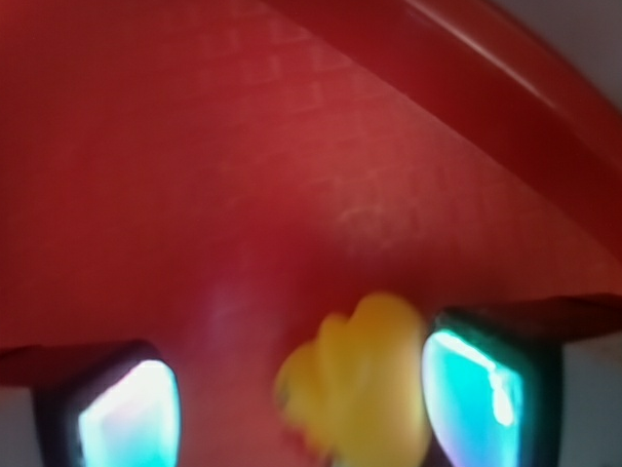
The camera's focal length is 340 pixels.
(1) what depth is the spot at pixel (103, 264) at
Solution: Depth: 98mm.
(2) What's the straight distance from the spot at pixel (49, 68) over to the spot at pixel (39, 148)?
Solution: Approximately 26mm.
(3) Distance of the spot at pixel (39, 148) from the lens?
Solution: It's 97mm away.
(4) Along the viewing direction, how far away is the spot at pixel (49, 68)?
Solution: I'd estimate 97mm.
